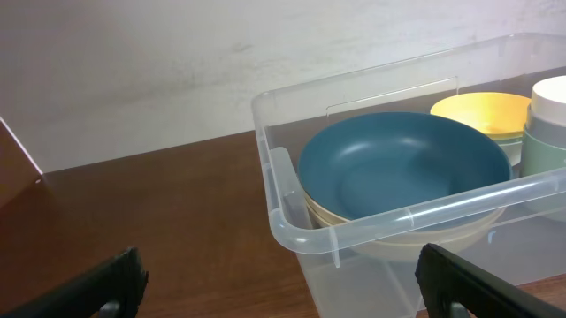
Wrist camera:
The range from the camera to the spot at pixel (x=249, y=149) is 553 mm.
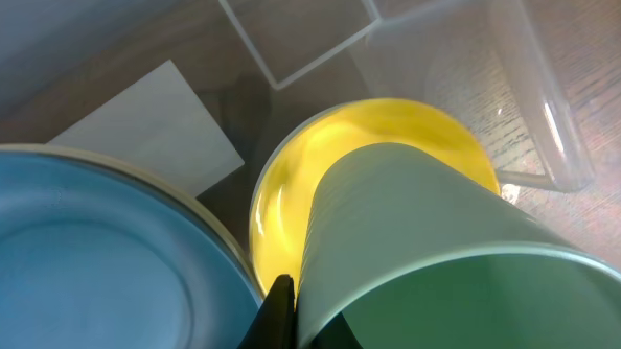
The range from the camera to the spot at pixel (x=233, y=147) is 207 mm.
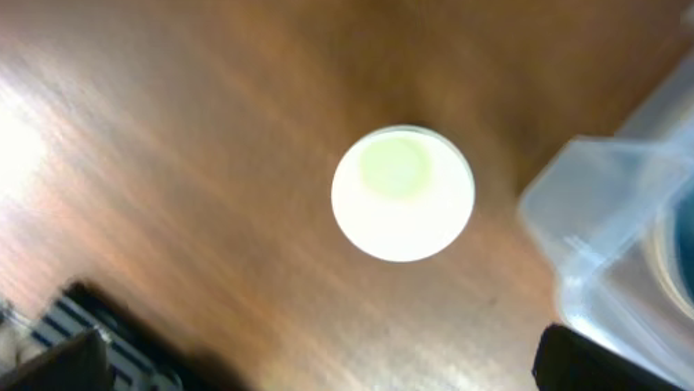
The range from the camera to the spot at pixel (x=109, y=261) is 367 mm.
